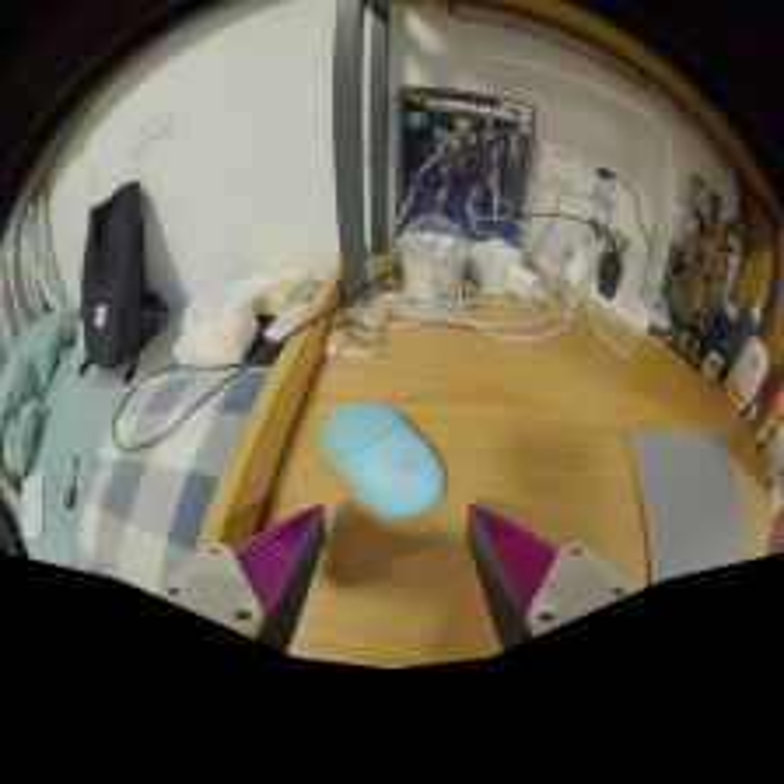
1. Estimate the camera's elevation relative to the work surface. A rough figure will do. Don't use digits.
twenty-two centimetres
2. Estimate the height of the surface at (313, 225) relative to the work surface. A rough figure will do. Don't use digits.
five centimetres
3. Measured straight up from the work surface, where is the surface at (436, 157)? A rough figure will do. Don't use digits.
nineteen centimetres
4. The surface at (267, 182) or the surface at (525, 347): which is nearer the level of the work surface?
the surface at (525, 347)
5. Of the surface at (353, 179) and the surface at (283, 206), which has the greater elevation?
the surface at (353, 179)
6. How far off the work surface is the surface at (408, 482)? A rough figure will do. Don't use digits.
three centimetres
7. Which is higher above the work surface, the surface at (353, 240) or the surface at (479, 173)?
the surface at (479, 173)
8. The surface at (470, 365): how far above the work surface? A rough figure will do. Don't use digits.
zero centimetres
